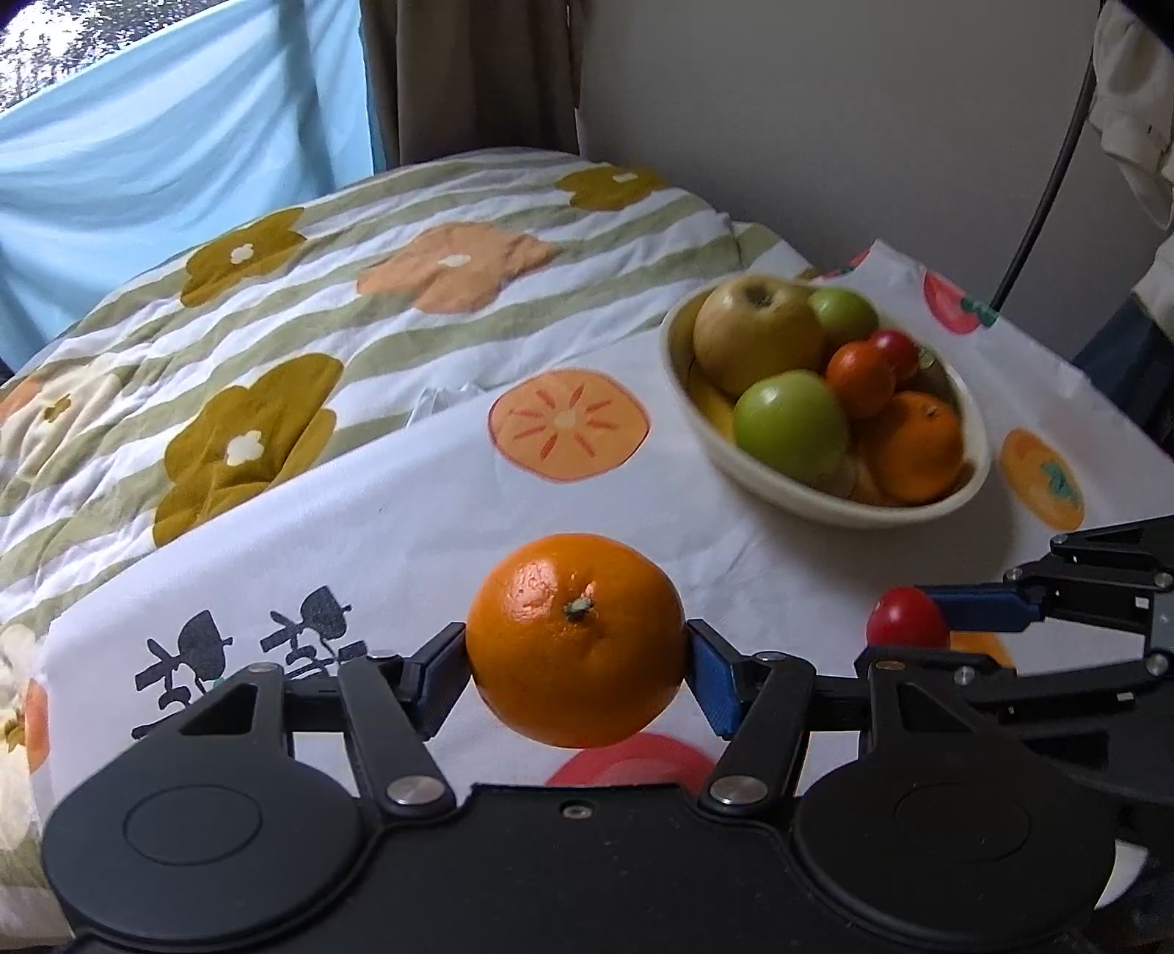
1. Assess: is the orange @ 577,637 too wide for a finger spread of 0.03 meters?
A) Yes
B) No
A)
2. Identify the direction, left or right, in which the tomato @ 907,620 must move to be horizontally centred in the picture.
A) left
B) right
A)
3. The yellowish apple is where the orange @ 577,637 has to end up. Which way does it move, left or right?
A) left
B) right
B)
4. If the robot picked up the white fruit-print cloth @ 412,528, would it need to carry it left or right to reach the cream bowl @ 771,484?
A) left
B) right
B)
